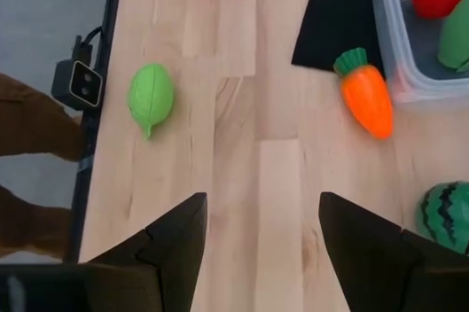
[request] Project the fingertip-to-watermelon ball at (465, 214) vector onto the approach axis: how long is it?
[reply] 7.7 cm
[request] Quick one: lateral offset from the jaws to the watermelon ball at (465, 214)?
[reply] 14.7 cm to the right
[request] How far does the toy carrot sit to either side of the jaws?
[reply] 10.3 cm to the right
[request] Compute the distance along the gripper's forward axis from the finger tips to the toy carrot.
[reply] 16.8 cm
